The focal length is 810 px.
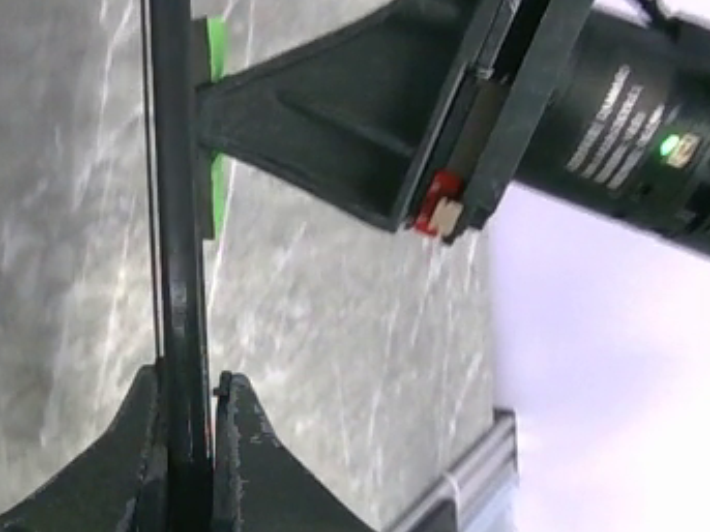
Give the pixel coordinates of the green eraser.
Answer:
[212,44]

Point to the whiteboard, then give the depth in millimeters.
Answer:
(168, 102), 106 millimeters

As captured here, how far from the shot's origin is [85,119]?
36.6 centimetres

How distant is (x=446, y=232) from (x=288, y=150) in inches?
2.12

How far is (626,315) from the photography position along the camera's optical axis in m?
0.85

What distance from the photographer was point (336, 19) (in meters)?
0.56

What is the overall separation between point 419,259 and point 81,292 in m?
0.38

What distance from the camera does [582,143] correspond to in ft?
0.77

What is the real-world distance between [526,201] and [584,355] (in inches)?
6.75

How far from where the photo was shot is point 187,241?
0.10 m

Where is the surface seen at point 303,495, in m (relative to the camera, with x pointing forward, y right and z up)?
(0.088, -0.006, -0.025)

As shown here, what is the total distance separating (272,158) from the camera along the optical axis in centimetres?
25.0

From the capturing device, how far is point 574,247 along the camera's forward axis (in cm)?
86.2

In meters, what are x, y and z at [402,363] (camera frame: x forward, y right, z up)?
(0.679, 0.038, -0.081)

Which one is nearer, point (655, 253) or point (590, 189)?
point (590, 189)

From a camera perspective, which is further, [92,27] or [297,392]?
[297,392]

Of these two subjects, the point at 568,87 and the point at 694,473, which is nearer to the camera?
the point at 568,87

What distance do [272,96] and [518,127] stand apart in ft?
0.24

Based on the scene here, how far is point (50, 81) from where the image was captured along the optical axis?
0.35 m
